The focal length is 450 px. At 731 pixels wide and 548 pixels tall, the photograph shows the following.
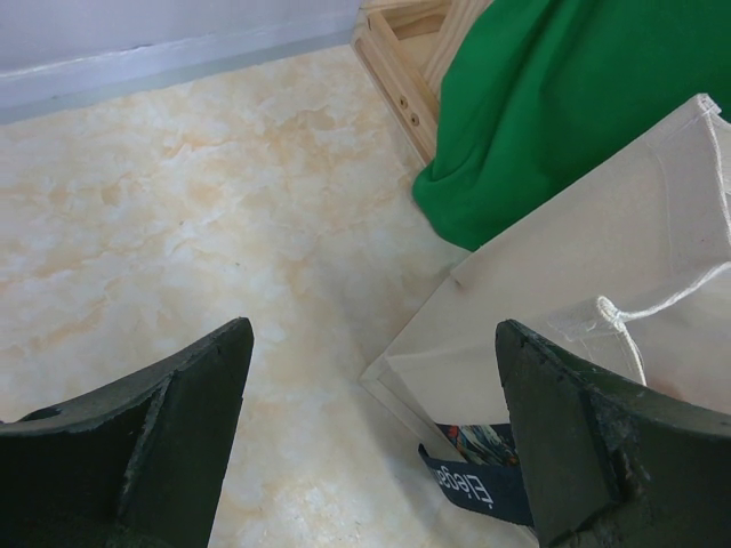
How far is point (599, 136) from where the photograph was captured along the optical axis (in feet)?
1.099

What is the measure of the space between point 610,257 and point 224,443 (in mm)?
203

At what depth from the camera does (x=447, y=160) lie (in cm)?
39.4

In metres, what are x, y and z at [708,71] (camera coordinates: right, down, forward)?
(0.196, -0.118, 0.256)

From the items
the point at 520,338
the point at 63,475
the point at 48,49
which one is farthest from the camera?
the point at 48,49

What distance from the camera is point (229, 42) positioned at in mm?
444

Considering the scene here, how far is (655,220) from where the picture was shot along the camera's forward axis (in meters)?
0.203

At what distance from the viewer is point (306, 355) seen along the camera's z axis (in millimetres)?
366

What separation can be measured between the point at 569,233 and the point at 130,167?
1.148 ft

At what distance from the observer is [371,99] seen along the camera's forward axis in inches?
18.44

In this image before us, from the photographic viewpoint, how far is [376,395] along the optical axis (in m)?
0.367

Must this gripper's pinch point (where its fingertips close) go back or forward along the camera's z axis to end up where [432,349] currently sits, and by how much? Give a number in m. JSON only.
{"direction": "forward", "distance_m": 0.118}

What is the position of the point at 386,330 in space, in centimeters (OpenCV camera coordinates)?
(1.3, 4.9, 39.0)

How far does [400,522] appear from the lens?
0.343 meters

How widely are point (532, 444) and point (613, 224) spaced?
15.8 centimetres

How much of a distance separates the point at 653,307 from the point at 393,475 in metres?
0.265

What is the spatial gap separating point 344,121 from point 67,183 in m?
0.251

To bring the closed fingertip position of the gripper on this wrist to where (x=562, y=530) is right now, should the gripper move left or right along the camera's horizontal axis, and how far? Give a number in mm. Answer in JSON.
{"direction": "right", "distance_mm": 41}

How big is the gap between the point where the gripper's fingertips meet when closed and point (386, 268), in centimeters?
26.2

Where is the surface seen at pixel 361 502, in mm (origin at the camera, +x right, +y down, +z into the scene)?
(-8, 175, 340)

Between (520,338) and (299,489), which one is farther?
(299,489)

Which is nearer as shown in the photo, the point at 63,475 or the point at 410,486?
the point at 63,475

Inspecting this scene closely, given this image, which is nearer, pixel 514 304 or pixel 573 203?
pixel 573 203

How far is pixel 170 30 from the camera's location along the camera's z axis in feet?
1.349

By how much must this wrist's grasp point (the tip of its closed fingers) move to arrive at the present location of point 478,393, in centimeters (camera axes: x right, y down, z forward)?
(6.0, 4.9, 10.5)

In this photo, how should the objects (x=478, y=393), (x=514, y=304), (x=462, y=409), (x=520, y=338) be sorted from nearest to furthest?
(x=520, y=338), (x=478, y=393), (x=462, y=409), (x=514, y=304)

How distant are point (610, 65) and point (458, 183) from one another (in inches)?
5.63
